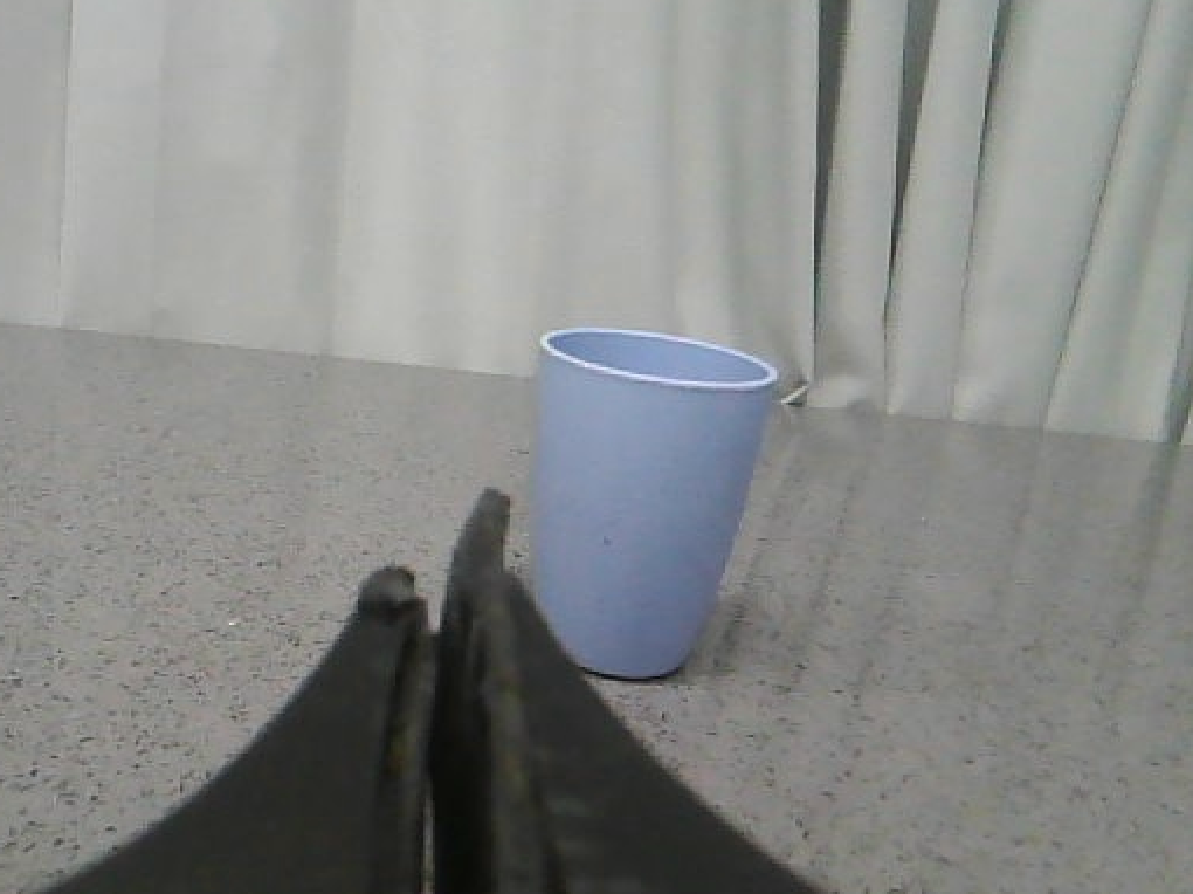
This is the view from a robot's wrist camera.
Query: What gripper opening do I need for the matte light-blue tapered cup? Reply in plain English.
Result: The true width of the matte light-blue tapered cup is 7 centimetres.
Query: how big is the matte light-blue tapered cup lengthwise
Reply in plain English.
Result: The true length of the matte light-blue tapered cup, not its pixel size, is 12 centimetres.
